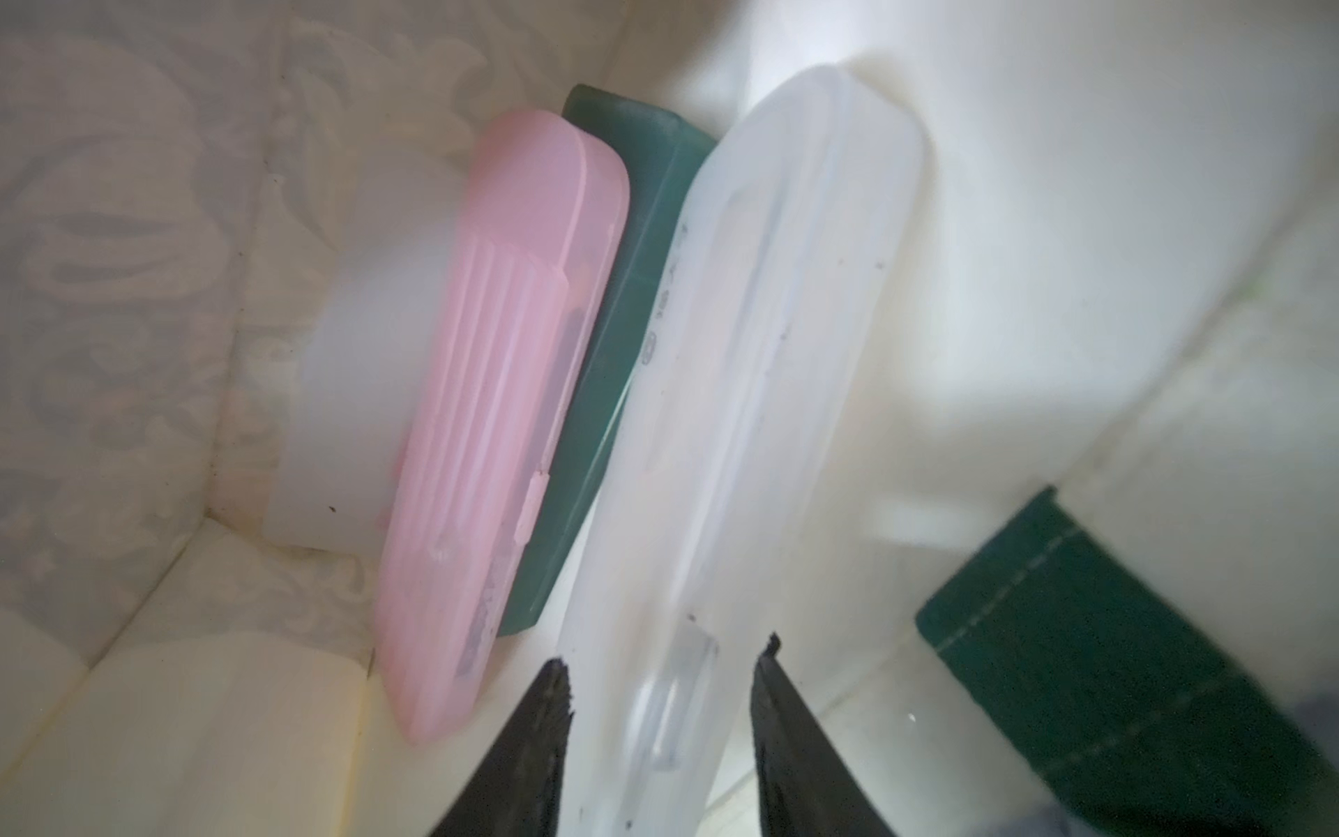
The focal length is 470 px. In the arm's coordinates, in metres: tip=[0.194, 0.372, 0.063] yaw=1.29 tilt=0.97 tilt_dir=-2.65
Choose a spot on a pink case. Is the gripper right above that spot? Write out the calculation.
Pink case: pixel (501, 405)
Spot straight below the gripper: (783, 638)
Offset right in the picture ≈ -0.081 m
Offset up in the picture ≈ 0.064 m
Picture right, in the arm's axes = (cos(yaw), sin(yaw)) = (cos(1.29), sin(1.29)) = (0.277, 0.961)
Picture up, in the arm's axes = (-sin(yaw), cos(yaw)) = (-0.961, 0.277)
Move = offset right × picture right + offset up × picture up = -0.081 × (0.277, 0.961) + 0.064 × (-0.961, 0.277) = (-0.084, -0.060) m
New position = tip + move = (0.194, 0.372) + (-0.084, -0.060) = (0.110, 0.312) m
Distance to move = √((-0.084)² + (-0.060)²) = 0.103 m
Lined up (within 0.02 m)? 0.103 ≥ 0.02, so no
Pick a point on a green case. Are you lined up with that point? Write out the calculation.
Green case: pixel (637, 305)
Spot straight below the gripper: (783, 638)
Offset right in the picture ≈ -0.041 m
Offset up in the picture ≈ 0.094 m
Picture right, in the arm's axes = (cos(yaw), sin(yaw)) = (cos(1.29), sin(1.29)) = (0.277, 0.961)
Picture up, in the arm's axes = (-sin(yaw), cos(yaw)) = (-0.961, 0.277)
Move = offset right × picture right + offset up × picture up = -0.041 × (0.277, 0.961) + 0.094 × (-0.961, 0.277) = (-0.102, -0.013) m
New position = tip + move = (0.194, 0.372) + (-0.102, -0.013) = (0.092, 0.359) m
Distance to move = √((-0.102)² + (-0.013)²) = 0.103 m
Lined up (within 0.02 m)? 0.103 ≥ 0.02, so no
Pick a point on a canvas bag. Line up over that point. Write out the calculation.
Canvas bag: pixel (1015, 218)
Spot straight below the gripper: (783, 638)
Offset right in the picture ≈ 0.060 m
Offset up in the picture ≈ 0.087 m
Picture right, in the arm's axes = (cos(yaw), sin(yaw)) = (cos(1.29), sin(1.29)) = (0.277, 0.961)
Picture up, in the arm's axes = (-sin(yaw), cos(yaw)) = (-0.961, 0.277)
Move = offset right × picture right + offset up × picture up = 0.060 × (0.277, 0.961) + 0.087 × (-0.961, 0.277) = (-0.067, 0.082) m
New position = tip + move = (0.194, 0.372) + (-0.067, 0.082) = (0.127, 0.454) m
Distance to move = √((-0.067)² + 0.082²) = 0.106 m
Lined up before the move (within 0.02 m)? 0.106 ≥ 0.02, so no
